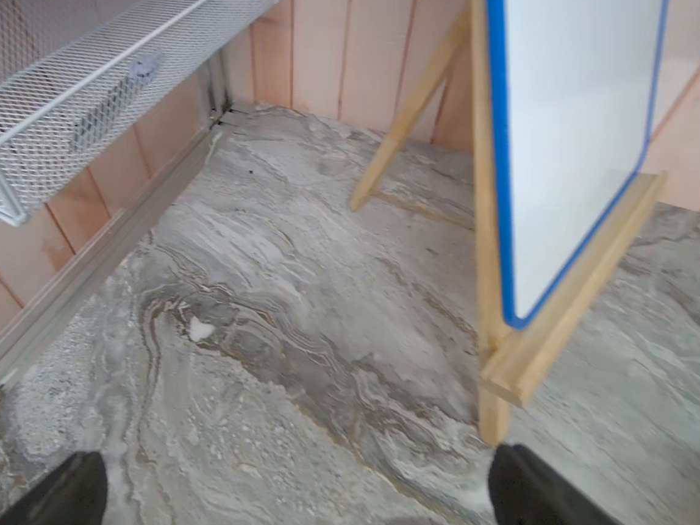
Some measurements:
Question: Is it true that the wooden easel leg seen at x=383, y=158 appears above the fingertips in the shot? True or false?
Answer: True.

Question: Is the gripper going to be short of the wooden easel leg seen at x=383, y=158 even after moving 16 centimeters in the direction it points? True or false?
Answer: True.

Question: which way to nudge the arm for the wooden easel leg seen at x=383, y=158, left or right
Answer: Right for the wooden easel leg seen at x=383, y=158.

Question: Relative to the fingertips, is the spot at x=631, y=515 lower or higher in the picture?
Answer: The spot at x=631, y=515 is lower in the picture.

